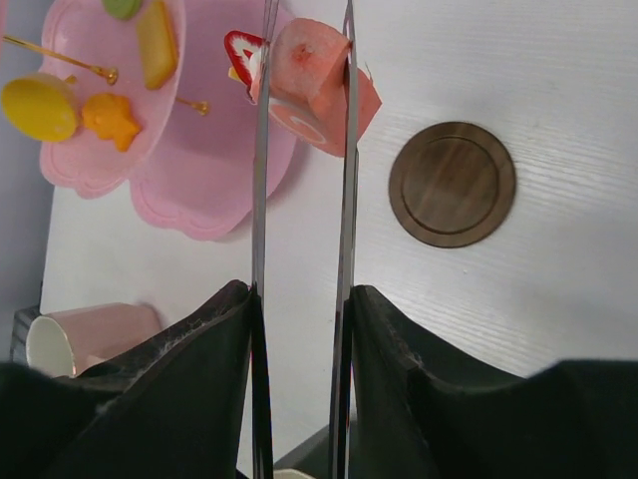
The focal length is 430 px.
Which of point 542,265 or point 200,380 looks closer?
point 200,380

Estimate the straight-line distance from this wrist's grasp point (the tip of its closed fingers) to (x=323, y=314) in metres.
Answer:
0.230

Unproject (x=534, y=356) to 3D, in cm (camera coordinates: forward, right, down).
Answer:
(29.2, 14.5, 7.9)

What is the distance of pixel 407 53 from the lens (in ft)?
1.058

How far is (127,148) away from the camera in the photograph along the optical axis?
32.2 centimetres

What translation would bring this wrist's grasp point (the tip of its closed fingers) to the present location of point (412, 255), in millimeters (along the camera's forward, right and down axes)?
(181, 77, -5)

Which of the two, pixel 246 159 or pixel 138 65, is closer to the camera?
pixel 138 65

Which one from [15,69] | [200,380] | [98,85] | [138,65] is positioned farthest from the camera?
[15,69]

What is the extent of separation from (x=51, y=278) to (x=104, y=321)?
0.246 meters

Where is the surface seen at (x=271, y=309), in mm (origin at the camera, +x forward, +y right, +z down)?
(402, -45, 66)

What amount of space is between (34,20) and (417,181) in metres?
0.560

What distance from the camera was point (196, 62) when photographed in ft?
1.382

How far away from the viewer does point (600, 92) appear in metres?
0.264

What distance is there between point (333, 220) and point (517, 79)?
168 millimetres

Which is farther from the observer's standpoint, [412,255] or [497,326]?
[412,255]

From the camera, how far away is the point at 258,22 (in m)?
0.379

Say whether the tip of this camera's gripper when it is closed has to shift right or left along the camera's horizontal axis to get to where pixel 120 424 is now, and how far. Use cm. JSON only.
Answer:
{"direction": "left", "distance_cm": 1.6}

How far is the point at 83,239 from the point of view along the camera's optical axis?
0.552 m

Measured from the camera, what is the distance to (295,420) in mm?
395

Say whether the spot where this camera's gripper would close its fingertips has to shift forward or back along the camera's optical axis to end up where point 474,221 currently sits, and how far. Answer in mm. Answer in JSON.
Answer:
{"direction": "forward", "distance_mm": 152}

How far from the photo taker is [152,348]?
0.282 ft

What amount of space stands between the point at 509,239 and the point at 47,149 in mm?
383

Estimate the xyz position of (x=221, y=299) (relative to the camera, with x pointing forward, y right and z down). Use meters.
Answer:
(0.121, -0.027, 0.017)

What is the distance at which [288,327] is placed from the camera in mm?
394

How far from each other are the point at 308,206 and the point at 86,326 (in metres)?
0.243

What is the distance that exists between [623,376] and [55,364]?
0.505 m

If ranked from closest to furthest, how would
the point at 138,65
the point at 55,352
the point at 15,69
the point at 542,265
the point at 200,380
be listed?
the point at 200,380 < the point at 542,265 < the point at 138,65 < the point at 55,352 < the point at 15,69
